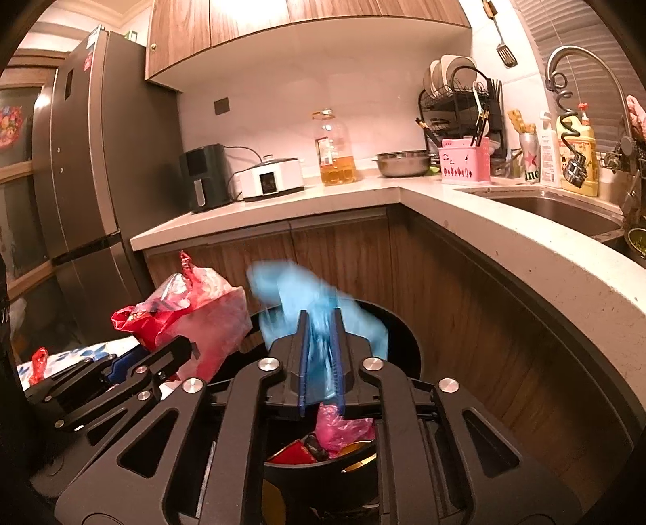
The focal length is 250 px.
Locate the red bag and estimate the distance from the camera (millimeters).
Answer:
(189, 315), 150 millimeters

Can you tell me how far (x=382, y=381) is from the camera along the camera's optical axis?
2.79 inches

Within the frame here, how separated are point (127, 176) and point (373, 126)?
1.16 metres

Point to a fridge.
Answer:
(89, 161)

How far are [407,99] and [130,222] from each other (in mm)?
1412

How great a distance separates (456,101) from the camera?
693 millimetres

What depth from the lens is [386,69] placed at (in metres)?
0.98

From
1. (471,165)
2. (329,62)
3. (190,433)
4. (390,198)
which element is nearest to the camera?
(190,433)

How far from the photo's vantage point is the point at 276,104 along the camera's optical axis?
42.34 inches

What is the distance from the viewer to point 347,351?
8.8 centimetres

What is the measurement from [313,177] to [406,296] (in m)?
0.75

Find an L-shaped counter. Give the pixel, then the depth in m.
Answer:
(484, 226), 0.256 m

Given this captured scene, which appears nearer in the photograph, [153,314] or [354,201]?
[153,314]

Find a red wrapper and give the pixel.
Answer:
(290,452)

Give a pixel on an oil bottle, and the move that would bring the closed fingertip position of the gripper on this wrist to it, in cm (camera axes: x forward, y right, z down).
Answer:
(333,149), offset (82.0, 5.4, -48.0)

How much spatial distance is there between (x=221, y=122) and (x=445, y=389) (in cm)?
141.1

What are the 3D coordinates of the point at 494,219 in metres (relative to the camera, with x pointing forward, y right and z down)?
(0.240, 0.211, -0.046)

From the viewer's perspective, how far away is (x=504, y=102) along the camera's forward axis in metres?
0.63

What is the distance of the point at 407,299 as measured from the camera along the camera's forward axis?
2.535 feet

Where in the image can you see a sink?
(557,210)

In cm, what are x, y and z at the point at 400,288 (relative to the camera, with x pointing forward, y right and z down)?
(77.6, 26.5, 10.4)

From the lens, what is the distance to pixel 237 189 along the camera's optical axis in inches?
45.73

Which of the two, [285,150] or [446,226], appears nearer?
[446,226]
